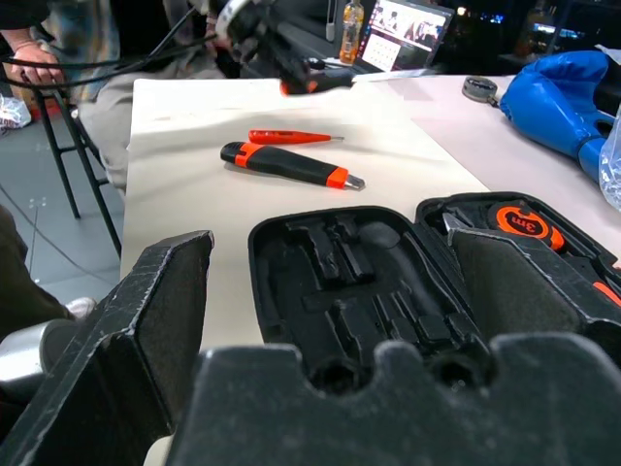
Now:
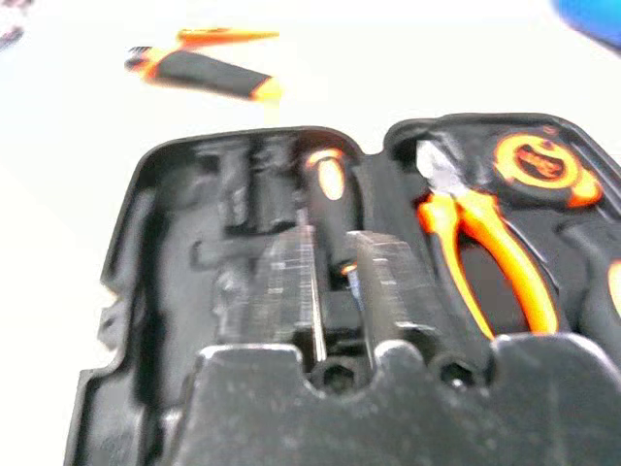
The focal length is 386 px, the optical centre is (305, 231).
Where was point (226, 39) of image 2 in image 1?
[289, 141]
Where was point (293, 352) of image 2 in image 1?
on the gripper
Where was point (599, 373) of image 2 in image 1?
on the gripper
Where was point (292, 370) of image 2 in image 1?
on the gripper
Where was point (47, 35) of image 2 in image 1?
[150, 133]
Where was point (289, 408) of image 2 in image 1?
on the gripper
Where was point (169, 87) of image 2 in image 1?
[257, 175]
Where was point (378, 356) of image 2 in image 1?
on the gripper
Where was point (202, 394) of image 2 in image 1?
on the gripper
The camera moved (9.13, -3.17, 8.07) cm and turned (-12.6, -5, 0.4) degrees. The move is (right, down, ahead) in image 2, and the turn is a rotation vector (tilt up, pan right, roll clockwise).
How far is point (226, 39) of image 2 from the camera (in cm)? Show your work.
In image 1: (289, 141)
Lens distortion: small
Without the rotation = (289, 141) rotated by (12.6, 5, -0.4) degrees = (322, 45)
Disparity in x = 322 - 226 = 96 px
Pixels from centre = 322 - 305 = 17 px
Depth = (focal length * move right - pixels from centre * move ahead) / disparity = (386 * 9.13 - 17 * 8.07) / 96 = (3524.18 - 137.19) / 96 = 3386.99 / 96 = 35.3 cm
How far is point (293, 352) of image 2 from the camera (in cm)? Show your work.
In image 1: it moves with the camera, so can't triangulate
Depth ~ 5.7 cm
